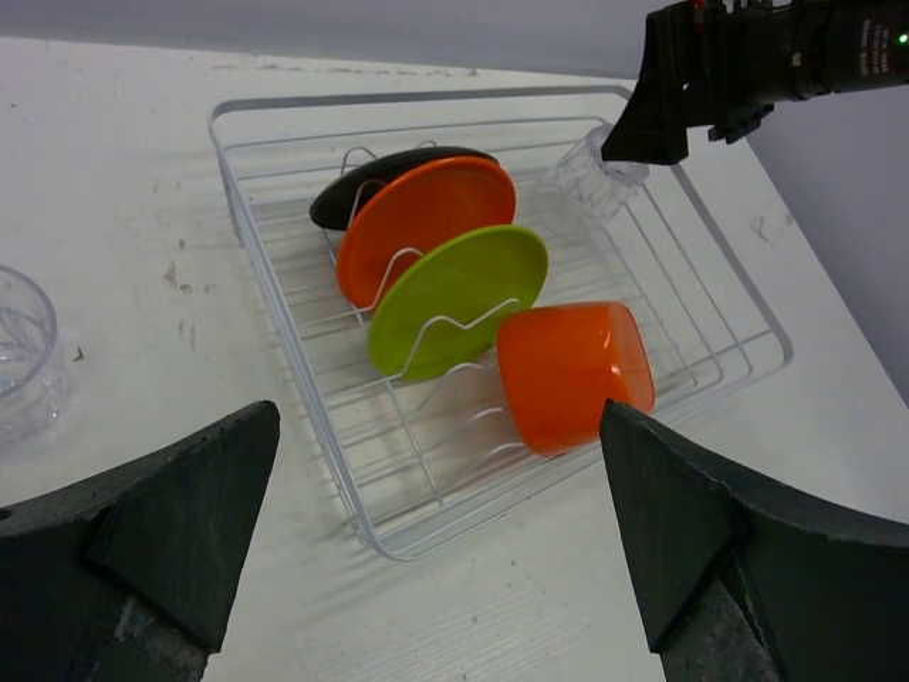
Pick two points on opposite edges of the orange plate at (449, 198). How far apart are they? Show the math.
Actual span: about 13.8 cm
Opposite edges: (336, 270), (503, 170)
Apparent span = sqrt((503 - 336)^2 + (270 - 170)^2) = 195 px
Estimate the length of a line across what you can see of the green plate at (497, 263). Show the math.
Actual span: about 14.6 cm
Opposite edges: (383, 373), (528, 229)
Apparent span = sqrt((528 - 383)^2 + (373 - 229)^2) = 204 px
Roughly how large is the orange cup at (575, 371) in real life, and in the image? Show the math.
Actual span: about 9.4 cm
Opposite edges: (558, 306), (593, 440)
Apparent span = sqrt((593 - 558)^2 + (440 - 306)^2) = 138 px
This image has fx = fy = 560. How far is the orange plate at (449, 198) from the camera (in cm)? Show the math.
Distance = focal length * actual span / apparent span = 560 * 13.8 / 195 = 39.6 cm
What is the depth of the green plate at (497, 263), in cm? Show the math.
Distance = focal length * actual span / apparent span = 560 * 14.6 / 204 = 40.1 cm
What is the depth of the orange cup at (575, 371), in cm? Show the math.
Distance = focal length * actual span / apparent span = 560 * 9.4 / 138 = 38.1 cm
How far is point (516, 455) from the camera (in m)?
0.459
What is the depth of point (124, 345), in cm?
37.6
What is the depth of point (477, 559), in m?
0.412
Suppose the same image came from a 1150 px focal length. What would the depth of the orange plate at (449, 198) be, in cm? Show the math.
Distance = focal length * actual span / apparent span = 1150 * 13.8 / 195 = 81.4 cm
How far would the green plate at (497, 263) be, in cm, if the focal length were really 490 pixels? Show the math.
Distance = focal length * actual span / apparent span = 490 * 14.6 / 204 = 35.1 cm
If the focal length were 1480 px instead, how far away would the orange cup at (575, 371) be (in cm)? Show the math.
Distance = focal length * actual span / apparent span = 1480 * 9.4 / 138 = 100.8 cm
